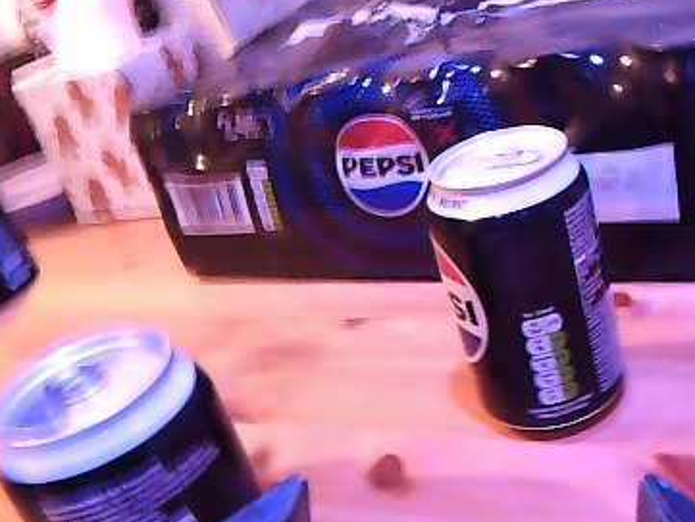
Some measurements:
From where the picture was taken, the spot at 337,151 is about 19.7 in away.
Between the spot at 524,247 and the spot at 676,361, the greater distance from the camera belongs to the spot at 676,361.
Looking through the camera, the spot at 126,191 is about 30.1 in away.
Of the spot at 649,97 and the spot at 316,316, the one nearer the lens is the spot at 649,97.
The depth of the spot at 472,476 is 13.8 in.
